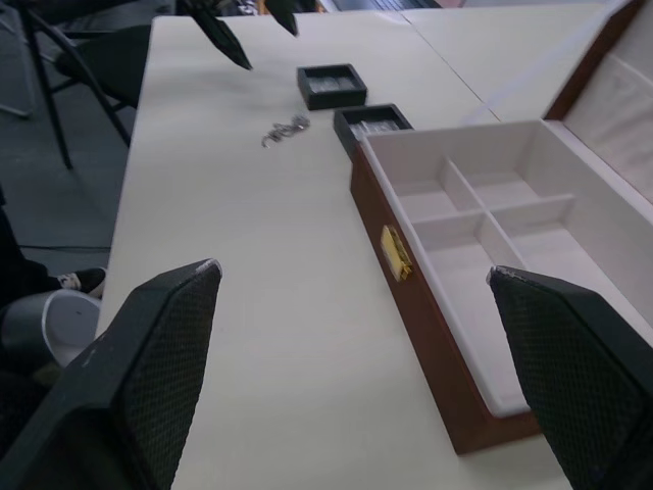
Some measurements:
I want to know how far the spot at <230, 131> is from the camera. Roughly is fine. Estimated at 41 cm.
What distance is the spot at <565, 156> from the camera at? Roughly is fine. Somewhere near 32 cm.
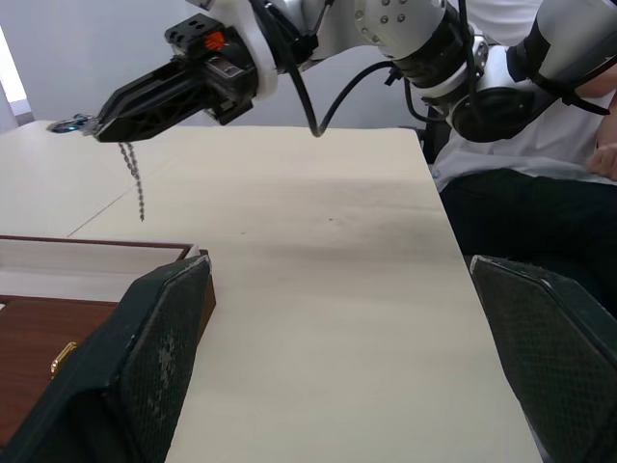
I want to know how far the spot at <590, 400> is from the camera. Roughly is fine. Estimated at 6 cm.
What distance is the spot at <523, 122> from the camera at? Roughly is fine. Somewhere near 32 cm.
